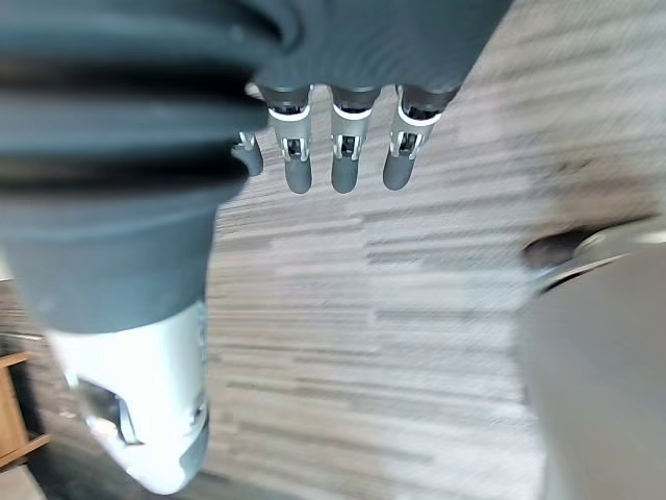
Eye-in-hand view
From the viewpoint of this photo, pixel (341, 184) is 0.18 m away.
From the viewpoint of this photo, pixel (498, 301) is 0.60 m away.
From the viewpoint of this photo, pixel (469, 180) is 0.58 m away.
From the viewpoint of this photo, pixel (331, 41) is 0.06 m away.
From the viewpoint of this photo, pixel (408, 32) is 0.06 m away.
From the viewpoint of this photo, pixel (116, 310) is 0.07 m away.
